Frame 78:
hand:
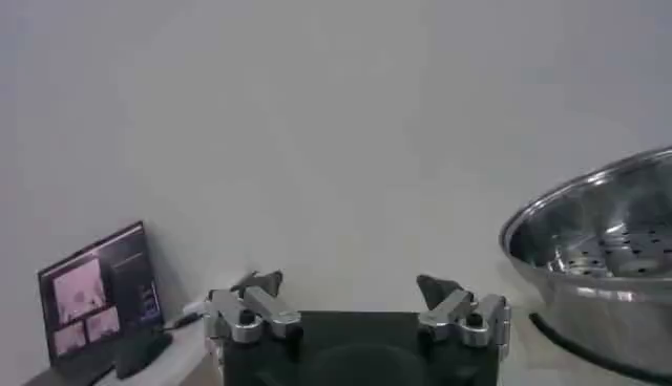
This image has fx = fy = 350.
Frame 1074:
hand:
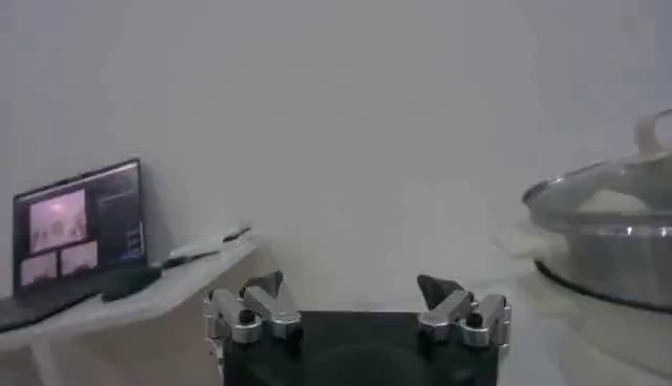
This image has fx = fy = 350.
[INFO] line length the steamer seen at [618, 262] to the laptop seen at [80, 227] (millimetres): 983
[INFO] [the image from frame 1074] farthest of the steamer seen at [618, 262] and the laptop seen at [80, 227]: laptop
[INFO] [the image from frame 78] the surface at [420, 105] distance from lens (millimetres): 673
